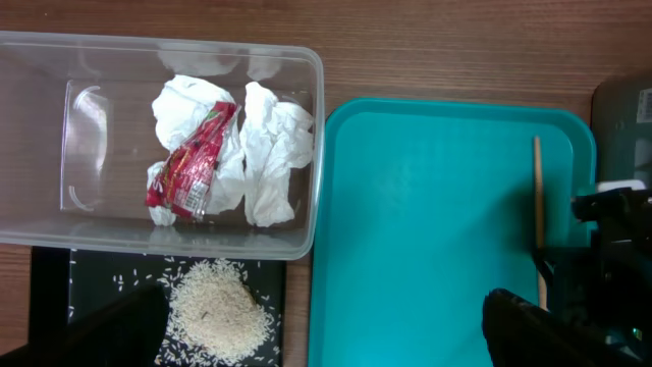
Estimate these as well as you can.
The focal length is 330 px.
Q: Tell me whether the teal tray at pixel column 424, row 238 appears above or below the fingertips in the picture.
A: above
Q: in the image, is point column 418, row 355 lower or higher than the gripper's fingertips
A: lower
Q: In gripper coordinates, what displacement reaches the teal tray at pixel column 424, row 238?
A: right 112 millimetres; down 150 millimetres; forward 243 millimetres
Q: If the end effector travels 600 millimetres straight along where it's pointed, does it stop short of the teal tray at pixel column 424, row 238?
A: nope
